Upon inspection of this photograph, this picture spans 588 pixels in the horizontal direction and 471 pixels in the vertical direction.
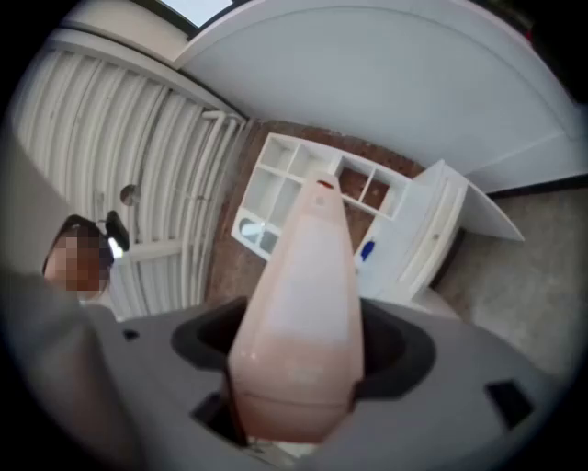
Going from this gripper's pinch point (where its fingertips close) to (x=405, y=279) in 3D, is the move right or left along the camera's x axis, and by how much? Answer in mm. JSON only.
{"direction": "right", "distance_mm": 451}

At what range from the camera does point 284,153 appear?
123.1 cm

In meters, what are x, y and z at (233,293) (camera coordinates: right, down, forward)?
(-0.903, 0.880, 1.799)

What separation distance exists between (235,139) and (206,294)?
2.498m

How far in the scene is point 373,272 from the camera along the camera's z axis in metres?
0.736

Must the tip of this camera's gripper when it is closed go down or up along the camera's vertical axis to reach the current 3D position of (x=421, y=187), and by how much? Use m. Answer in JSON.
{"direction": "up", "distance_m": 0.273}

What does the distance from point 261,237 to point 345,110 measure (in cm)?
115.2

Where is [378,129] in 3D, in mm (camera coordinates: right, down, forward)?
(584, -743, 772)

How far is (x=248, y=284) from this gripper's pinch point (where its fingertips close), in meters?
1.787

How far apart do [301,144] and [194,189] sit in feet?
3.896

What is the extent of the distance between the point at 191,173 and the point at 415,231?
217.0 centimetres

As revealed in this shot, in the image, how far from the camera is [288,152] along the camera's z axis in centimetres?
121.6

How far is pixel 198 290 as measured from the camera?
1896 mm

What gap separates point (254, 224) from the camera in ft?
3.704

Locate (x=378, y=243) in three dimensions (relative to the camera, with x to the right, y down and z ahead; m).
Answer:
(0.574, 0.074, 0.882)

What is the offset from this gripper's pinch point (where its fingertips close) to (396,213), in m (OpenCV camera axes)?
(0.622, -0.169, 0.636)

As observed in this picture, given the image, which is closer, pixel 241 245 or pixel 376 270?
pixel 376 270

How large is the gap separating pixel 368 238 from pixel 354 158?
608mm

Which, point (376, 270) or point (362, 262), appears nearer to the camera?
point (376, 270)

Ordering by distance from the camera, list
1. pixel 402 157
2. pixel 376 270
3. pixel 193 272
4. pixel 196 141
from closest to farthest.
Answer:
1. pixel 376 270
2. pixel 402 157
3. pixel 196 141
4. pixel 193 272

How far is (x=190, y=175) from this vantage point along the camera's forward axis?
1.413 m

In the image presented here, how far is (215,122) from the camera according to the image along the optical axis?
1.292 m

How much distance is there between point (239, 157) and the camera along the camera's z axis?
1.539 metres

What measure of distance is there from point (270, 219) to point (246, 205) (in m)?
0.301

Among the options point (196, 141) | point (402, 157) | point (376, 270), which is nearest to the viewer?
point (376, 270)

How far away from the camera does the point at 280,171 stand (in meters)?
1.006
